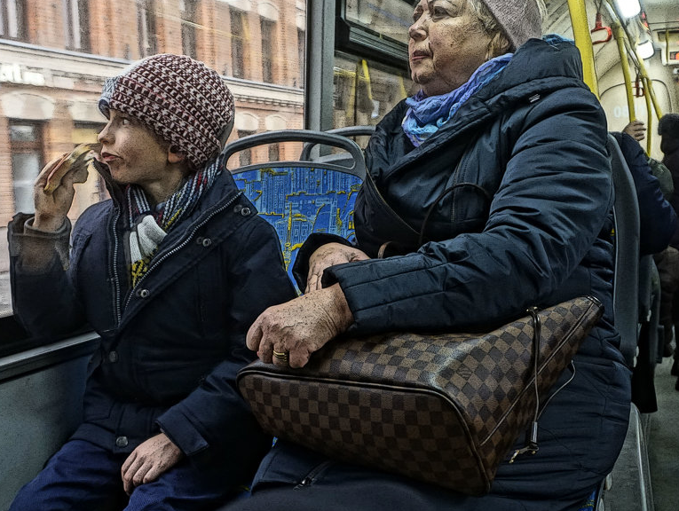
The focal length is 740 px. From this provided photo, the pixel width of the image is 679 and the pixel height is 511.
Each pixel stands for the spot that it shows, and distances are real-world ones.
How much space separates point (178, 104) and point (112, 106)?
0.15 meters

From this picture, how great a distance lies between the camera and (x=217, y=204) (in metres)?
1.66

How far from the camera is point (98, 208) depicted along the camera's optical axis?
1.83m

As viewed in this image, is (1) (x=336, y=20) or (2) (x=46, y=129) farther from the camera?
(1) (x=336, y=20)

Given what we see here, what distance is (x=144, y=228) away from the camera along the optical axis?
167 cm

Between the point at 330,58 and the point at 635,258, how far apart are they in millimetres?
1734

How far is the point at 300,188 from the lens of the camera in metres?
2.09

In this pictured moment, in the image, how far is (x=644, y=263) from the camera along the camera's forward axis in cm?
270

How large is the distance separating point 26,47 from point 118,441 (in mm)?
1010

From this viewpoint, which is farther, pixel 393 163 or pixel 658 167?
pixel 658 167

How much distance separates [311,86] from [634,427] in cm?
199

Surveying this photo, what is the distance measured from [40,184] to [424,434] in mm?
1072

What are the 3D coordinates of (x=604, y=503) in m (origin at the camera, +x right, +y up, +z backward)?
(0.54, -0.51, -1.51)

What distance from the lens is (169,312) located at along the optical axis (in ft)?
5.42

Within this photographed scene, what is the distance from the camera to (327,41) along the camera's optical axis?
3.24 meters

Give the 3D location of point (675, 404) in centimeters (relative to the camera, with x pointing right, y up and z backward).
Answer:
(196, -87, -430)

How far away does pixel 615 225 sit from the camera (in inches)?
72.0

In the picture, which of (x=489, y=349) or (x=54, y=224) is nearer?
(x=489, y=349)

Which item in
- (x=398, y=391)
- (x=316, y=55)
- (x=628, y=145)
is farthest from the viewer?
(x=316, y=55)

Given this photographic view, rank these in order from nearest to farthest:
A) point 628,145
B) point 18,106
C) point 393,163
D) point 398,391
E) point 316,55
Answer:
point 398,391 → point 393,163 → point 18,106 → point 628,145 → point 316,55

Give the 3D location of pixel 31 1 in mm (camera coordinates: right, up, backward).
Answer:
(-792, 654, -1931)

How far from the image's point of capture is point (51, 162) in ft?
5.42

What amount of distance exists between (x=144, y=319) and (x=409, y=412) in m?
0.84
